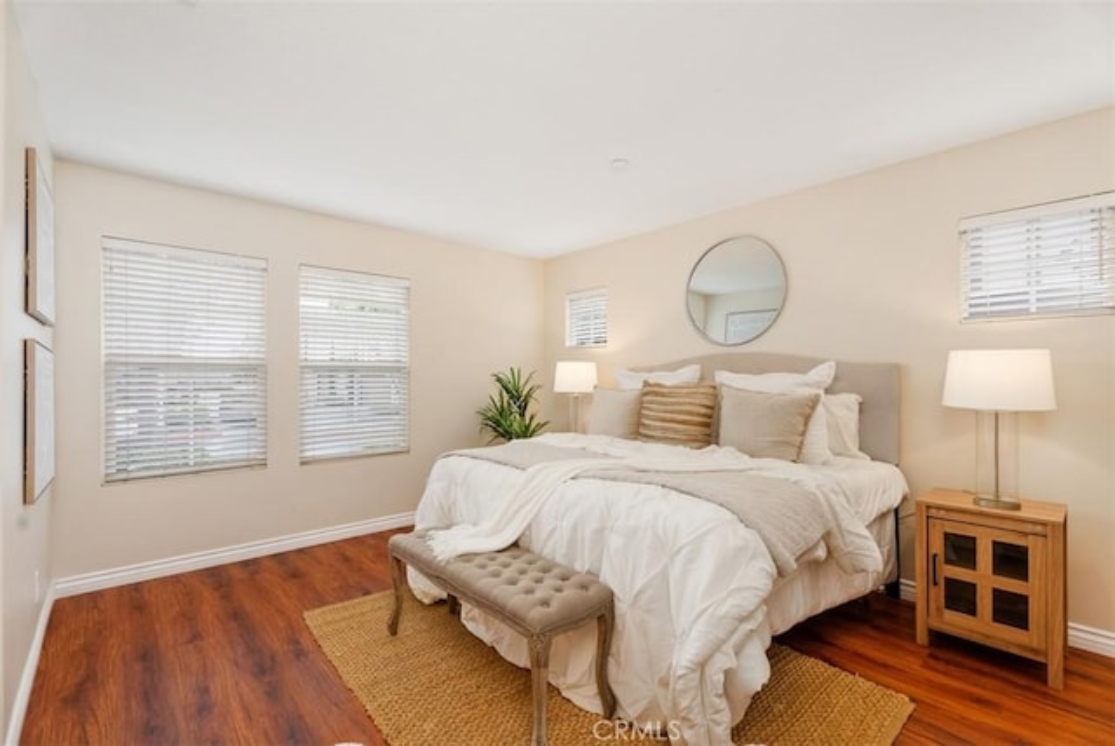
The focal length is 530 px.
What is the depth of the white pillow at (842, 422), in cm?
295.5
